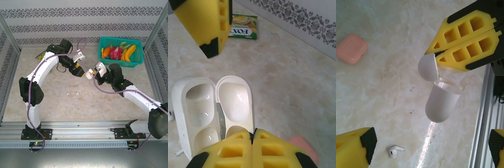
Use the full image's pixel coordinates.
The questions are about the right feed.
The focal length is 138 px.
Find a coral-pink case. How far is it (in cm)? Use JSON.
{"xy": [351, 48], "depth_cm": 26.8}
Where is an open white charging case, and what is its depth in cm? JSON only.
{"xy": [441, 103], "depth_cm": 9.9}
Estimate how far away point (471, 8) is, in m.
0.114
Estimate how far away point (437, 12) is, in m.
0.423
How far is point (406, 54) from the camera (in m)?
0.344
